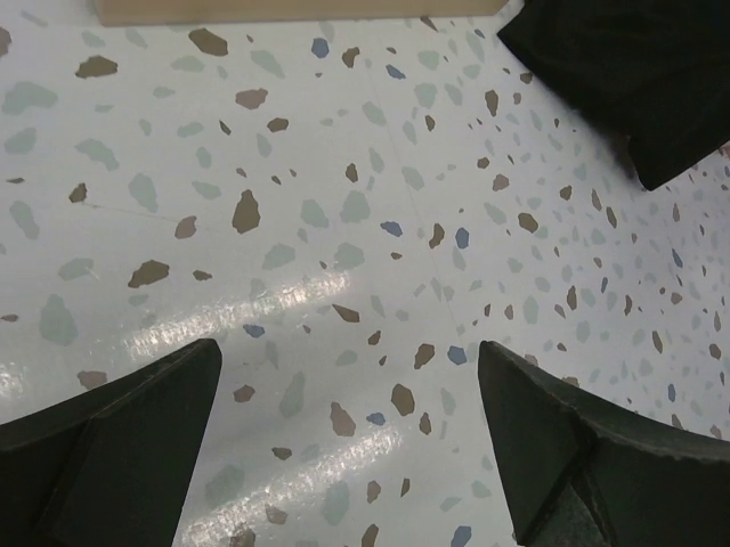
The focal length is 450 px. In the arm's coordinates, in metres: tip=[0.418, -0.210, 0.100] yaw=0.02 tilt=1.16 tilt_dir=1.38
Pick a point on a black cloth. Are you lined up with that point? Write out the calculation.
Black cloth: pixel (642, 65)
Spot straight below the gripper: (272, 367)
Error right in the picture ≈ 0.286 m
Error up in the picture ≈ 0.259 m
Picture right, in the arm's axes = (cos(yaw), sin(yaw)) = (cos(0.02), sin(0.02)) = (1.000, 0.020)
Picture up, in the arm's axes = (-sin(yaw), cos(yaw)) = (-0.020, 1.000)
Move = error right × picture right + error up × picture up = 0.286 × (1.000, 0.020) + 0.259 × (-0.020, 1.000) = (0.281, 0.265) m
Target = tip + move = (0.418, -0.210) + (0.281, 0.265) = (0.699, 0.055) m
Distance to move = √(0.281² + 0.265²) = 0.386 m
Lined up (within 0.02 m)? 0.386 ≥ 0.02, so no
